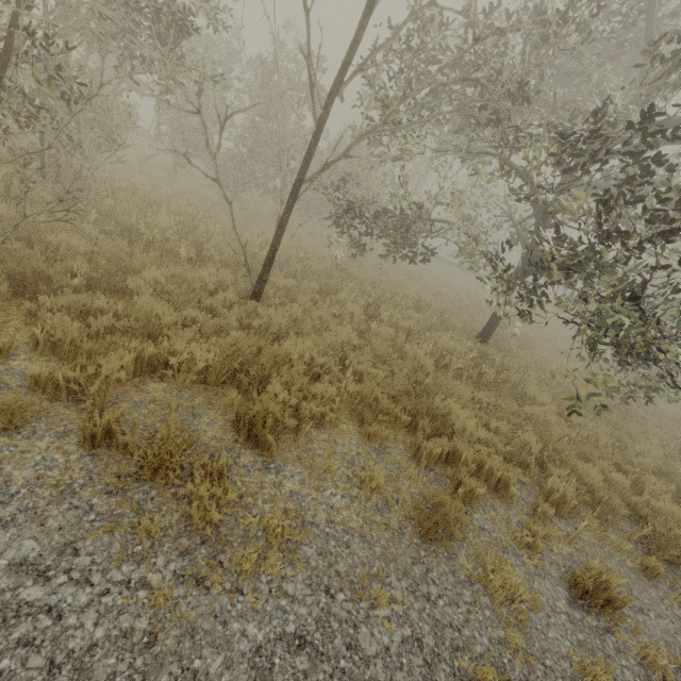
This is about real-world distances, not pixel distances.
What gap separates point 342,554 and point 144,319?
13.2ft

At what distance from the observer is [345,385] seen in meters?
6.01

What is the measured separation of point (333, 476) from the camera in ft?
12.9

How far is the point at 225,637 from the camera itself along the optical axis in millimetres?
2297

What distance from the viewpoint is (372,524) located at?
11.7ft

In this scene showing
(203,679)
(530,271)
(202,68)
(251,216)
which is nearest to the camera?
(203,679)

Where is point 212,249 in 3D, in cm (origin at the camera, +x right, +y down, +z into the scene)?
(-292, -207, 777)

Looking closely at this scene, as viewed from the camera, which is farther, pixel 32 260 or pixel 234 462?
pixel 32 260

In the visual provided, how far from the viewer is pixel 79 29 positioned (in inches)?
263

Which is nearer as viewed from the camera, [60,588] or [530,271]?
[60,588]

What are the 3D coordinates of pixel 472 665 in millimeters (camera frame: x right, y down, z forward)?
(1073, 2633, 2758)

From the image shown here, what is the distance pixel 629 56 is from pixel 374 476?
51.4 ft

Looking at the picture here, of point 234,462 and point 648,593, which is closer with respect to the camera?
point 234,462

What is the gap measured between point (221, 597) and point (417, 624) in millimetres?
1646

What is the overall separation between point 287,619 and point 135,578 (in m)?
1.13

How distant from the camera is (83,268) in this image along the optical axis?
5.44 m

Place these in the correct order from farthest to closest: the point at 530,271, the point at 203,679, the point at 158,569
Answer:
the point at 530,271 → the point at 158,569 → the point at 203,679

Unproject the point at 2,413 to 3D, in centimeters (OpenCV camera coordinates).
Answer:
(-278, 60, 280)

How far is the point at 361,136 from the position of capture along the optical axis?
5.55 meters

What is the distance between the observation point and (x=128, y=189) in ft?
32.4

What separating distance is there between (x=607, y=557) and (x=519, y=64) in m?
9.12

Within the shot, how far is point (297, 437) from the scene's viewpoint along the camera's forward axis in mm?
4230

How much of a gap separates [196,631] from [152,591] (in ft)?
1.34
